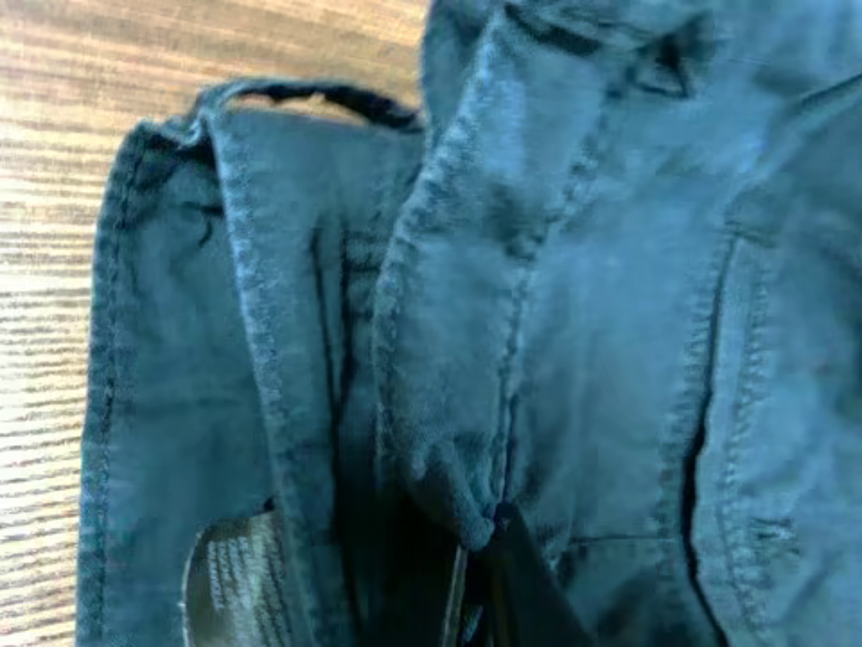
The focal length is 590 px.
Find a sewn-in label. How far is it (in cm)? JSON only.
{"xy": [230, 574], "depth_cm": 10.0}
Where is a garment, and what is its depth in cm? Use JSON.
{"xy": [629, 270], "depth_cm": 15.4}
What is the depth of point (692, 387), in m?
0.16
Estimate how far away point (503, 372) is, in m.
0.13
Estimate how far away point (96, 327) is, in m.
0.10
